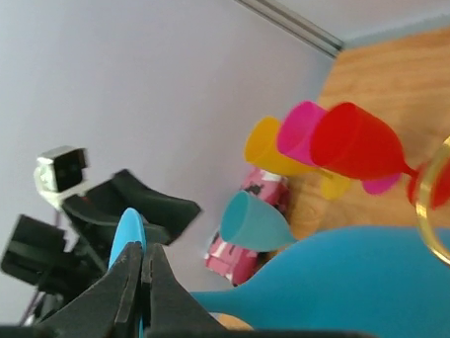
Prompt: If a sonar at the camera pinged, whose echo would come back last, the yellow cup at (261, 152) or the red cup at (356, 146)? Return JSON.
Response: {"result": "the yellow cup"}

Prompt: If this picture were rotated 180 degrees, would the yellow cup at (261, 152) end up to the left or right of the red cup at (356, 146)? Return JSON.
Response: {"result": "right"}

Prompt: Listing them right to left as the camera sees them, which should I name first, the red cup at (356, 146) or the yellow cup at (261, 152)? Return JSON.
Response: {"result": "the red cup"}

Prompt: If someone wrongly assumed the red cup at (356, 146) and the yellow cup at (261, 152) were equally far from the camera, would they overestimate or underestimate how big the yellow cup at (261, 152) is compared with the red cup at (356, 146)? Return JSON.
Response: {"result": "underestimate"}

